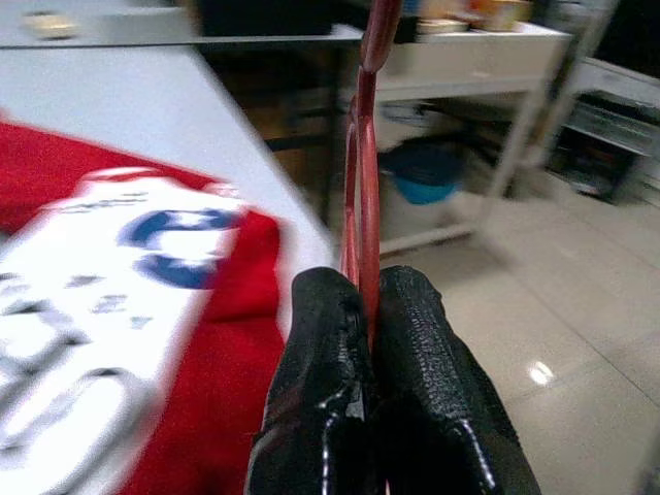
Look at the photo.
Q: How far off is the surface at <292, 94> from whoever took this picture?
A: The surface at <292, 94> lies at roughly 0.974 m from the camera.
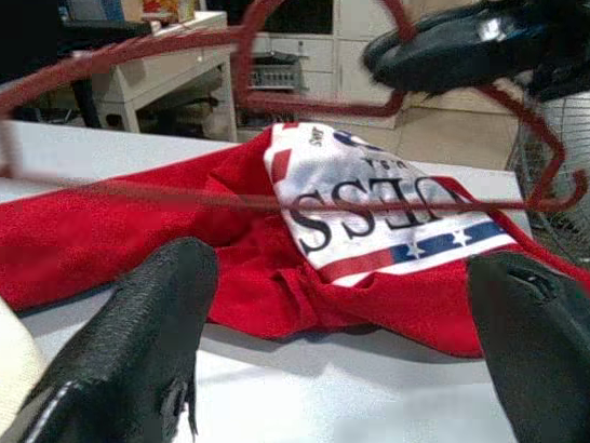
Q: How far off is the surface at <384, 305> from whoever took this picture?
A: The surface at <384, 305> lies at roughly 0.231 m from the camera.
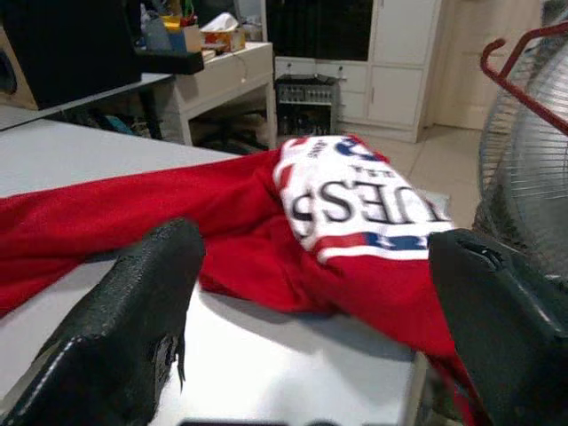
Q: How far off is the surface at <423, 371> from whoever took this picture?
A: The surface at <423, 371> lies at roughly 0.223 m from the camera.
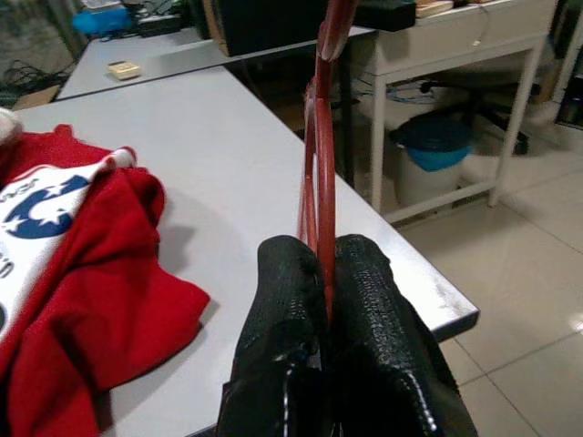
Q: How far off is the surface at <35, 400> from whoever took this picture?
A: The surface at <35, 400> lies at roughly 0.155 m from the camera.
